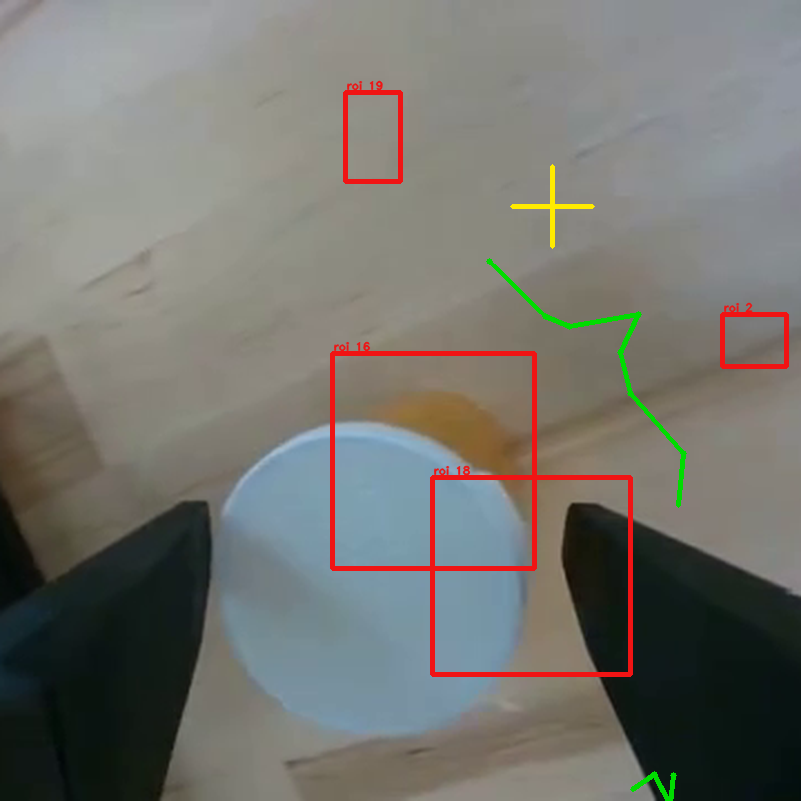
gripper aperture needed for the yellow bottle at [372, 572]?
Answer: 43 mm
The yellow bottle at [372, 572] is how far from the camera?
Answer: 100 mm
